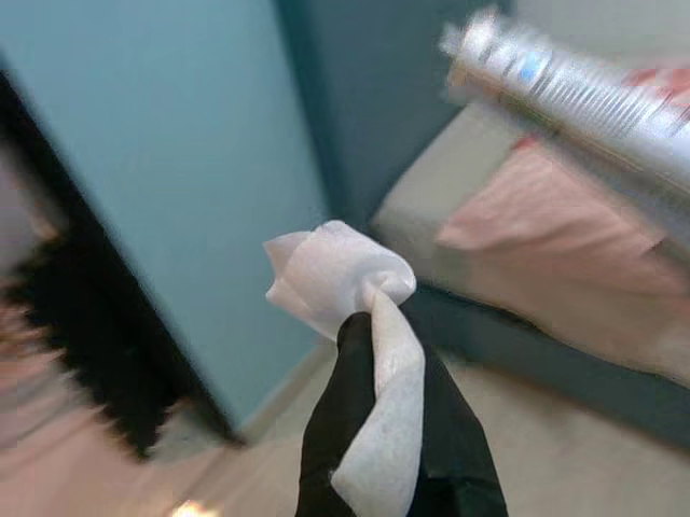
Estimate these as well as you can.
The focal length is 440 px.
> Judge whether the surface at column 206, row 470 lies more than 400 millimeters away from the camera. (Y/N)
Y
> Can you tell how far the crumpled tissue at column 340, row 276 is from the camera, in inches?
4.2 inches
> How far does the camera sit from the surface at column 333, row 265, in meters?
0.108 meters
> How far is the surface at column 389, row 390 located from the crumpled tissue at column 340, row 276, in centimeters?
4.5 centimeters
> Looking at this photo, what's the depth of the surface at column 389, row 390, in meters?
0.065 meters
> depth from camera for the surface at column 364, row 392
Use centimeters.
6.7 centimeters
